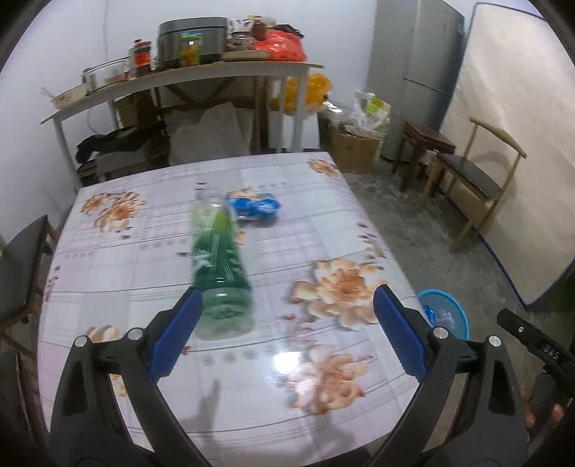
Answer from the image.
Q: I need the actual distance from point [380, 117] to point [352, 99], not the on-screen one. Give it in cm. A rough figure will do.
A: 56 cm
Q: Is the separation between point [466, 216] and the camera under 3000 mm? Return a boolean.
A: true
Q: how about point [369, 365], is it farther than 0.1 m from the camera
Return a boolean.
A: true
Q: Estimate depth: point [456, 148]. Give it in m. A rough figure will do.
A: 1.24 m
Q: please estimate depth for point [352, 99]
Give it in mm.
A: 1856 mm
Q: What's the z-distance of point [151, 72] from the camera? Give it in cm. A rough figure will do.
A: 51 cm
